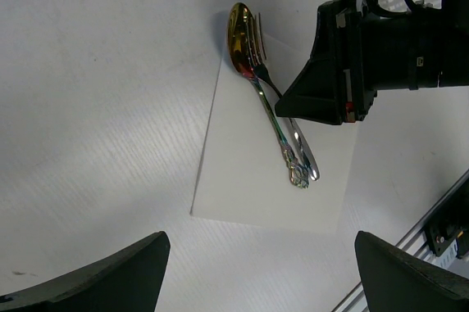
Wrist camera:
Question: If motion from the gold-bowled spoon at (x=242, y=37)'s position to the aluminium rail at (x=352, y=309)'s position continued one more equal step, would it end up to the right or left of the aluminium rail at (x=352, y=309)?
Answer: Right.

Question: Which arrow key, left or right, moves a cursor on this image from the gold-bowled spoon at (x=242, y=37) toward the aluminium rail at (x=352, y=309)?
Answer: Right.

Question: Relative to the aluminium rail at (x=352, y=309), does the gold-bowled spoon at (x=242, y=37) belong to the foreground or the background of the shot?
Answer: The foreground.

Question: In a depth visualization where nearer surfaces are drawn brighter, which would appear darker, the aluminium rail at (x=352, y=309) or the gold-bowled spoon at (x=242, y=37)?
Answer: The aluminium rail.

